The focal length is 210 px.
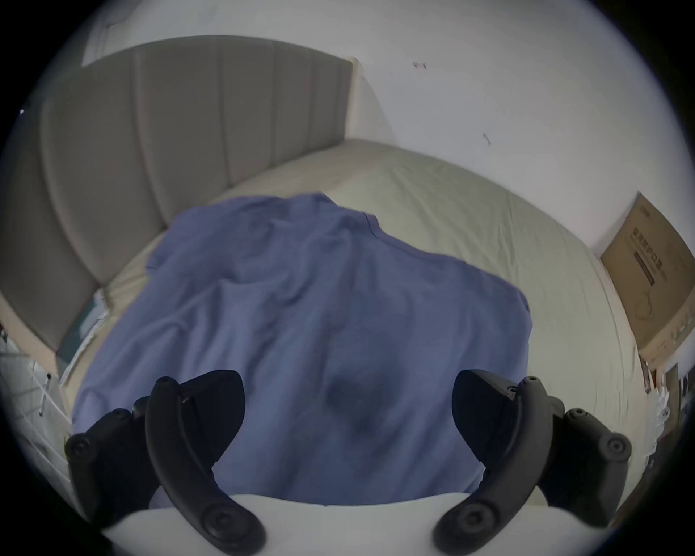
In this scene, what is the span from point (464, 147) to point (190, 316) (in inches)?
38.43

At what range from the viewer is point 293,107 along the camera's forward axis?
40.7 cm

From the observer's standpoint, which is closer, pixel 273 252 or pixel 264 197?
pixel 273 252

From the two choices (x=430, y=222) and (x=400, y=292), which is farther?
(x=430, y=222)

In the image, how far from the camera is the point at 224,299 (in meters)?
0.19

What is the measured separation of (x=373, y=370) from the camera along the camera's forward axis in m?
0.16

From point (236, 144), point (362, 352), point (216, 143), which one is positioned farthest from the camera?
point (236, 144)

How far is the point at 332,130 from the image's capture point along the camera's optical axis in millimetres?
625

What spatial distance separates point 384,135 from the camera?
0.74m

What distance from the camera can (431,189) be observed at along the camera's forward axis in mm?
437

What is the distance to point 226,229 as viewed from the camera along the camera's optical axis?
0.859ft

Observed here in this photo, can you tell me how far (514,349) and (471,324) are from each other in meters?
0.06

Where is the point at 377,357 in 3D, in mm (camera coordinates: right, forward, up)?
(26, 169, -68)

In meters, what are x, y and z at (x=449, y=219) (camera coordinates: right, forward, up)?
(0.193, 0.350, 0.114)

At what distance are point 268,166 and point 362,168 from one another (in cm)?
23.9

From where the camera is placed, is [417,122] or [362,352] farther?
[417,122]

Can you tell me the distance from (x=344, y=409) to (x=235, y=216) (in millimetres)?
296

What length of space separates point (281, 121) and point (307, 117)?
123mm

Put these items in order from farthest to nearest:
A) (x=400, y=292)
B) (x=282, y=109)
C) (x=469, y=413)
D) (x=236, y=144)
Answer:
(x=282, y=109), (x=236, y=144), (x=400, y=292), (x=469, y=413)

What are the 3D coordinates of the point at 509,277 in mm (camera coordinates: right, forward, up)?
(258, 262, 2)

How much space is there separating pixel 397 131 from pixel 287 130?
0.52 meters

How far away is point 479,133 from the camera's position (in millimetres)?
572

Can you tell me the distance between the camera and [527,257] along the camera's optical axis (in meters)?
0.31
